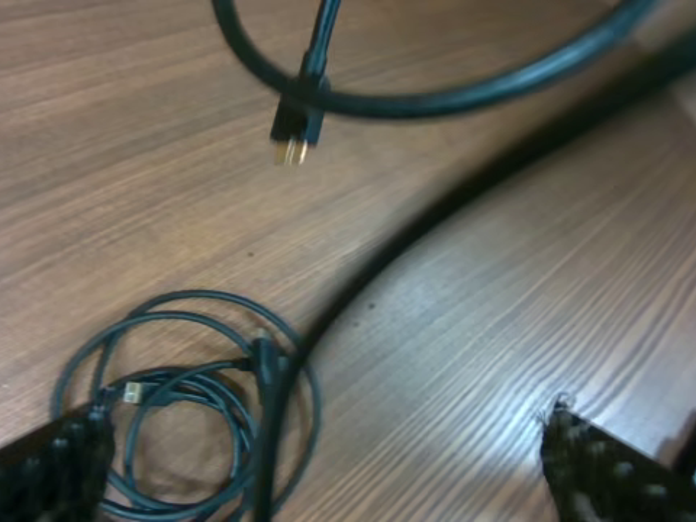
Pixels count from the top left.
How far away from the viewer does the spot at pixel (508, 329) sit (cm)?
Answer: 44.3 cm
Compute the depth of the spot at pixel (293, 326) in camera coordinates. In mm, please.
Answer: 356 mm
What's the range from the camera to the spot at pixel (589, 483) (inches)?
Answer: 3.1 in
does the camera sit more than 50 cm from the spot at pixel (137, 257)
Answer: no
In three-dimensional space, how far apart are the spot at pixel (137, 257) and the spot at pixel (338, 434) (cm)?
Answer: 19.3 cm
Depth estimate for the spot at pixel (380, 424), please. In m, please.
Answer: 0.360 m
